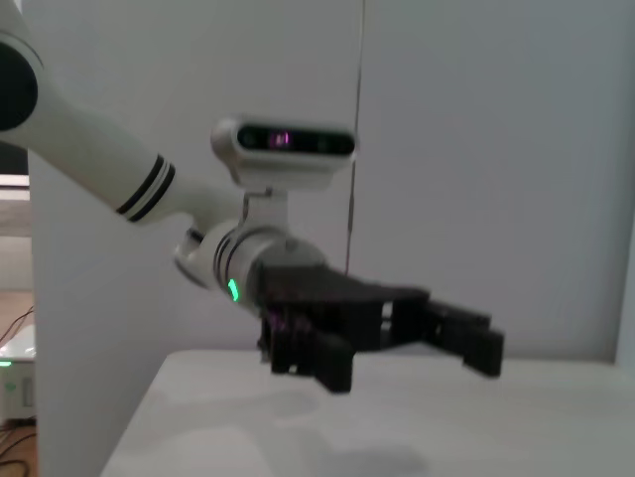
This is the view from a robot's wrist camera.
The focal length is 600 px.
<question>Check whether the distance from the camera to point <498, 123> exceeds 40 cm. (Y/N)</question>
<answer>Y</answer>
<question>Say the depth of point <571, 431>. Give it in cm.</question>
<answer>Maybe 62.5 cm.</answer>
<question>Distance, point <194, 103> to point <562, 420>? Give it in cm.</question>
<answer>54.6 cm</answer>
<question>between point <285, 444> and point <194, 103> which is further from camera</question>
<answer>I'd go with point <194, 103>.</answer>
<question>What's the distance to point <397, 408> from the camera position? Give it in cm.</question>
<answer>It's roughly 63.8 cm from the lens.</answer>
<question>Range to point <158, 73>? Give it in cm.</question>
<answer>Somewhere near 71.1 cm.</answer>
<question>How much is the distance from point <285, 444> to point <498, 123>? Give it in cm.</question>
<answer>Estimated: 46.9 cm.</answer>
